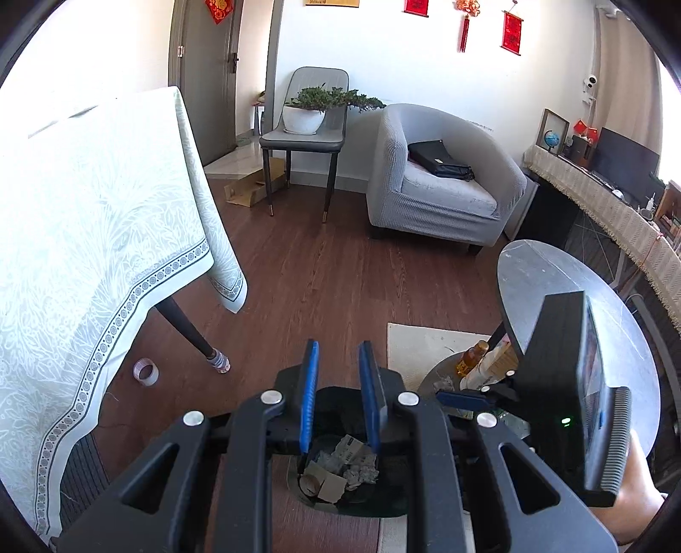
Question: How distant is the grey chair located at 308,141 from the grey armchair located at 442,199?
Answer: 26.5 inches

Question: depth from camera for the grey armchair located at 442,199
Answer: 40.8 inches

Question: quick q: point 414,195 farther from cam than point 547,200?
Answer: No

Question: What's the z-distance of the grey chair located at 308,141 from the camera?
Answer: 43.3 inches

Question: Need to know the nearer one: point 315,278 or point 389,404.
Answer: Point 389,404

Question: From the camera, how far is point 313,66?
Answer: 45.7 inches

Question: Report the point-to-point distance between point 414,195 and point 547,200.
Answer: 41.6 inches

